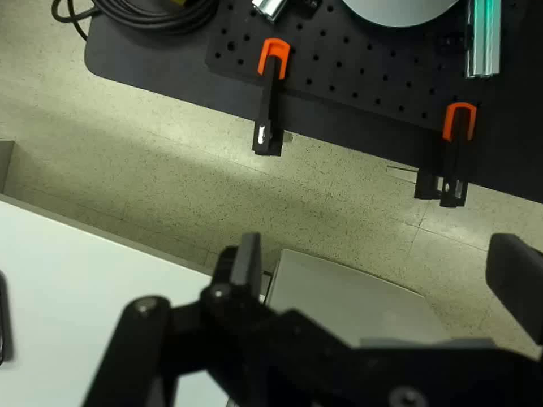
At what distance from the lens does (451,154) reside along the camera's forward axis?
41.3 centimetres

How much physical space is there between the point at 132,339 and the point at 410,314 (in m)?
1.133

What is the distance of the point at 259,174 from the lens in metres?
1.387

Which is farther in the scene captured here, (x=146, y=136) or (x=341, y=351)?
(x=146, y=136)

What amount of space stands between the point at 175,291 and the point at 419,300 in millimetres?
883

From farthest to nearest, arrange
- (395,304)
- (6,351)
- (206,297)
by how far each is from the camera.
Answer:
(395,304) > (6,351) > (206,297)

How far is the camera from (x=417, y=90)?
1.395 feet

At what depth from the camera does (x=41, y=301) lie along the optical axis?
70.5 centimetres

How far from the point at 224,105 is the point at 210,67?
42 mm

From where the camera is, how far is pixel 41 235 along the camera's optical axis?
689mm

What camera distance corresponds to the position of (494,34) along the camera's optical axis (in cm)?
39.2

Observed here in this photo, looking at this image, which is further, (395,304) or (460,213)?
(460,213)

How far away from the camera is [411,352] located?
0.306 ft

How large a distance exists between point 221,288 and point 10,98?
5.426 ft

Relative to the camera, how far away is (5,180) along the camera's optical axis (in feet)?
4.932

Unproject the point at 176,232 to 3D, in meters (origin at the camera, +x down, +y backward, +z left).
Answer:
(0.100, -1.450, 0.324)

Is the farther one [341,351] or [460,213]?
[460,213]

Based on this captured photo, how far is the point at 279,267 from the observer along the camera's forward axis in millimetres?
1160

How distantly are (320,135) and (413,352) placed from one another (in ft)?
1.261

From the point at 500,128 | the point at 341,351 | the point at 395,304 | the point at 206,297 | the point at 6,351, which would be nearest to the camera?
the point at 341,351

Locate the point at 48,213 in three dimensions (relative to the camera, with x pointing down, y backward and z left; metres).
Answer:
(0.016, -0.700, 0.361)

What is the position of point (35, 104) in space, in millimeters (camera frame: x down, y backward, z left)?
(-334, -1461, 794)

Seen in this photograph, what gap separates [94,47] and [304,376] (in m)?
0.494
